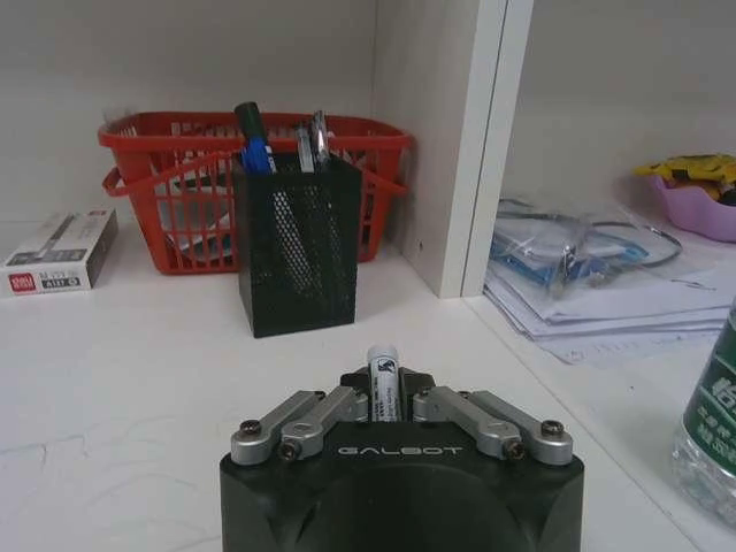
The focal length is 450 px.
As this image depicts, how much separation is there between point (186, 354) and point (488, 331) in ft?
0.667

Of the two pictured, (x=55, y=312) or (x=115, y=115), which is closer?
(x=55, y=312)

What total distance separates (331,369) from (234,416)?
2.55 inches

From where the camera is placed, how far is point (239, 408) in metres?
0.239

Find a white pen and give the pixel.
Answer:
[382,374]

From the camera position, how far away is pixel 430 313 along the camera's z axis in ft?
1.118

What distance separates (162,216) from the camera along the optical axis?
349 mm

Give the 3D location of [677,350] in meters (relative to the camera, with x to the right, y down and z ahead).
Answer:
(0.218, 0.049, 0.307)

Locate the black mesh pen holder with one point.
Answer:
(297, 245)

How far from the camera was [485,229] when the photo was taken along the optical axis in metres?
0.349

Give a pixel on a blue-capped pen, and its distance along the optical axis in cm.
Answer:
(254, 144), 24.7 cm

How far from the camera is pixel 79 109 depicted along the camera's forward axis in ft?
1.475

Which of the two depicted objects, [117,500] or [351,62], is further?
[351,62]

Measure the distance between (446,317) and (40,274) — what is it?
30.6 cm

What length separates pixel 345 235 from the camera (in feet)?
0.964

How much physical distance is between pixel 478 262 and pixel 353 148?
0.441 feet

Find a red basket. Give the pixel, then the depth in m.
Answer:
(173,191), 0.339 m

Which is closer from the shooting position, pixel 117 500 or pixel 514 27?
pixel 117 500

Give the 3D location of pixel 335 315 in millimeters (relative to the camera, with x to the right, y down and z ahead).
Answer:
(-19, 25, 315)

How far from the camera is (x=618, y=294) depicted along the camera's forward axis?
352 mm

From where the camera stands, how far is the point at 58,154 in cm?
46.1
